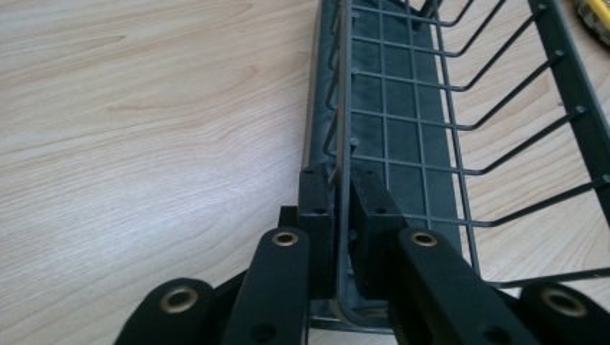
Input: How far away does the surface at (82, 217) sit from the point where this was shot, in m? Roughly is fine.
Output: 0.17
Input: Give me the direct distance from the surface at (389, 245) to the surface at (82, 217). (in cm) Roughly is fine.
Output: 16
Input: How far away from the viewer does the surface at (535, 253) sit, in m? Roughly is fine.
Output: 0.20
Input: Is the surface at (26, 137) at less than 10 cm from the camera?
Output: no
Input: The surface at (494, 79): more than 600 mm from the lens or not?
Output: no
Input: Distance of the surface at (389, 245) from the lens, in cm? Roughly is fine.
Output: 8
